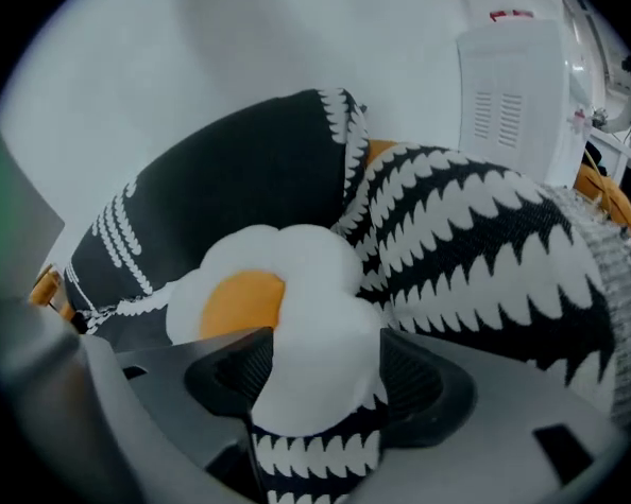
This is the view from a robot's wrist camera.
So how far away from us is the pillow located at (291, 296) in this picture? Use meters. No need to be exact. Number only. 0.17
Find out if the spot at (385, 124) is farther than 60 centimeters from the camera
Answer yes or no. No.
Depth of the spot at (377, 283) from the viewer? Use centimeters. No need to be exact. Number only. 22
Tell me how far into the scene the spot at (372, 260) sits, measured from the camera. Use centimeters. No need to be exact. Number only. 25
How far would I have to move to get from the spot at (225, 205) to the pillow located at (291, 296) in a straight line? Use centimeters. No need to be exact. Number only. 22
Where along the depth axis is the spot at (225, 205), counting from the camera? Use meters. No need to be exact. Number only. 0.28
